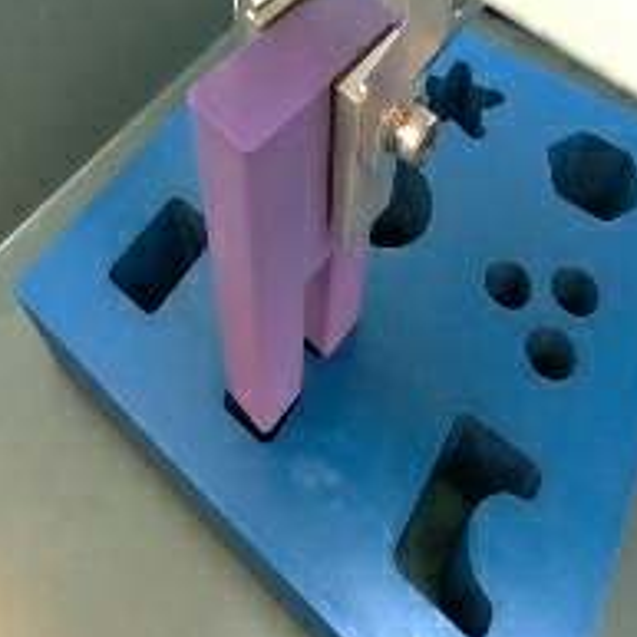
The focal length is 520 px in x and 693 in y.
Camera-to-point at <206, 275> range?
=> 21.3 cm
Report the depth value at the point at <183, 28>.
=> 33.9 cm
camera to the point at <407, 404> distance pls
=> 19.1 cm
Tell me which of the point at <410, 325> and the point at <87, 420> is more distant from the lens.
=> The point at <87, 420>
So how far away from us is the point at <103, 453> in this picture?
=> 23.3 cm
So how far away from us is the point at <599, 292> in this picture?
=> 21.2 cm
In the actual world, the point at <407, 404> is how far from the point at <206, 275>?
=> 9.0 cm
